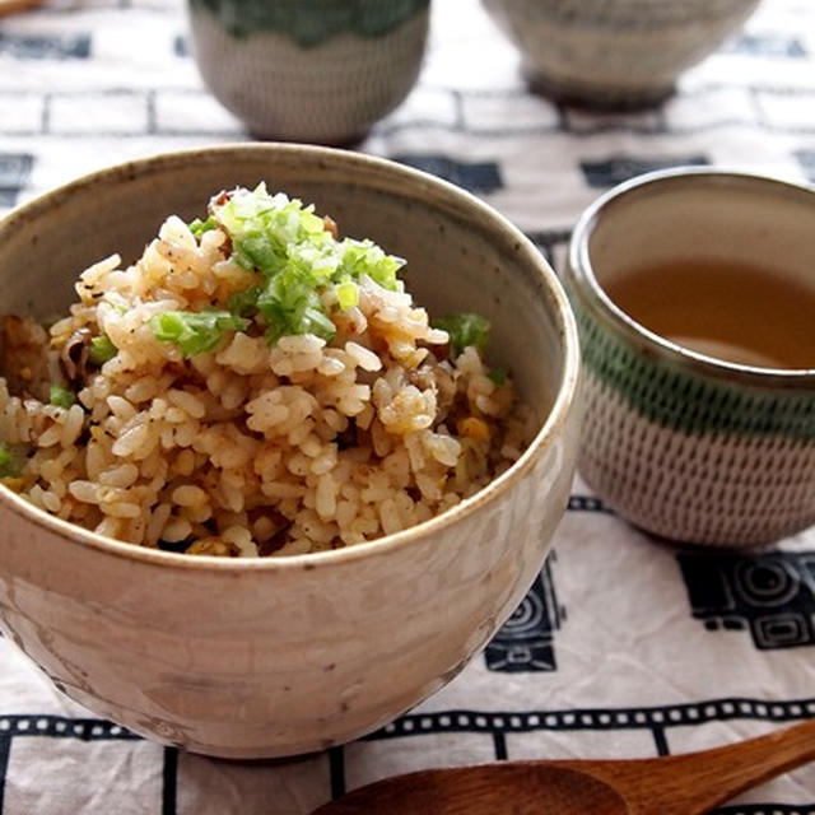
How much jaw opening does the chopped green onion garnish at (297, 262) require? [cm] 3.8 centimetres, roughly.
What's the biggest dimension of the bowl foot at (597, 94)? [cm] It's 5.1 centimetres long.
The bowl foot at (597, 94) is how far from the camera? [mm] It's 707 millimetres away.
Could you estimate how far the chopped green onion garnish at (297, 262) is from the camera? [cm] Its depth is about 43.5 centimetres.
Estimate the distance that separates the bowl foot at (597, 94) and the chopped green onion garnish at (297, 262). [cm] 29.8 centimetres
